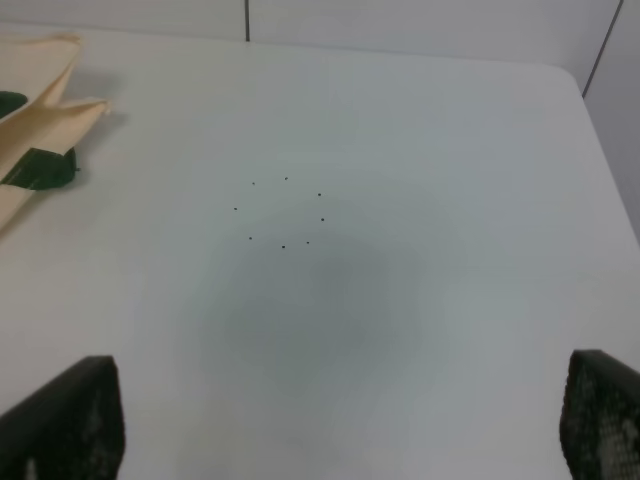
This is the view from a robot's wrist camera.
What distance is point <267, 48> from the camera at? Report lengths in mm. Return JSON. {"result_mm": 700}
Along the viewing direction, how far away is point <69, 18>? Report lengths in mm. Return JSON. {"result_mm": 722}
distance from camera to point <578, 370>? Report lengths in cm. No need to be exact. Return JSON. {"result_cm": 12}
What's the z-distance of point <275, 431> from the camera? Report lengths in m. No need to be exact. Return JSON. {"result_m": 0.39}
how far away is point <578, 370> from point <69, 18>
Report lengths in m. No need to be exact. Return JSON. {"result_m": 0.75}
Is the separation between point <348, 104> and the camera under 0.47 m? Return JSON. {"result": false}
